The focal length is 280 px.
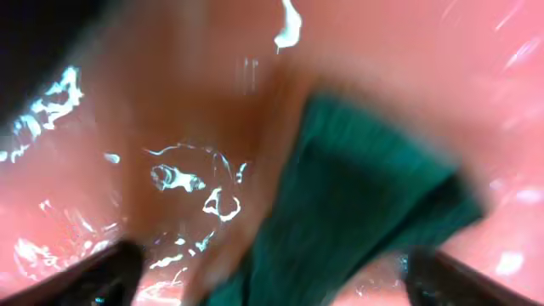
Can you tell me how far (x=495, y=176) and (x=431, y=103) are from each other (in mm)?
33

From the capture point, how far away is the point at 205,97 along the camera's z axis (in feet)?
0.229

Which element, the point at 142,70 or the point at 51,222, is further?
the point at 51,222

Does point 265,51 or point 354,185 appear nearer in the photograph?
point 265,51

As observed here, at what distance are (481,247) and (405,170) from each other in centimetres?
4.1

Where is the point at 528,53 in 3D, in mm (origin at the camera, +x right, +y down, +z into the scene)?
(61, -24, 65)

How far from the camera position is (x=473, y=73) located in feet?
0.224

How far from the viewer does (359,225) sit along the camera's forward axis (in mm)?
91

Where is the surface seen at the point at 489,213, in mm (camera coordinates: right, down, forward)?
(68, 19, 86)

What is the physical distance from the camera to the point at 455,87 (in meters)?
0.070

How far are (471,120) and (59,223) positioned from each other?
129mm

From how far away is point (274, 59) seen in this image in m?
0.067

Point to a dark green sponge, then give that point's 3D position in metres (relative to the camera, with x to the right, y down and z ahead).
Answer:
(357,195), at (0.027, 0.013, 0.087)

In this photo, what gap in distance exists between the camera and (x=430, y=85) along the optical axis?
69 millimetres

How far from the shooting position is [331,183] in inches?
3.35

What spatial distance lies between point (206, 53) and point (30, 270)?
103 mm

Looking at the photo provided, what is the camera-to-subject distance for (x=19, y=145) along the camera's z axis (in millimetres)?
77

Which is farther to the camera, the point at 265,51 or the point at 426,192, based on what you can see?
the point at 426,192
